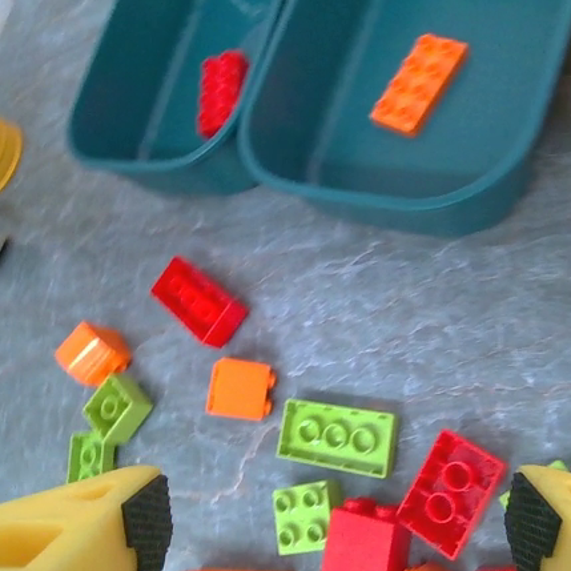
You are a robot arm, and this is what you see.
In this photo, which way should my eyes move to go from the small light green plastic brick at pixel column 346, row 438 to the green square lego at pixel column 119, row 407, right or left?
left
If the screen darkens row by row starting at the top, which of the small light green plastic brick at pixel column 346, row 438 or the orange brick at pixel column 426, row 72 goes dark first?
the orange brick
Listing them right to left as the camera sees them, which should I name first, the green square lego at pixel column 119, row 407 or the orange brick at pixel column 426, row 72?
the orange brick
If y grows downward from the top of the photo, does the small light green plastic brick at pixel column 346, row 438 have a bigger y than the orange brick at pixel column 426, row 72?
yes
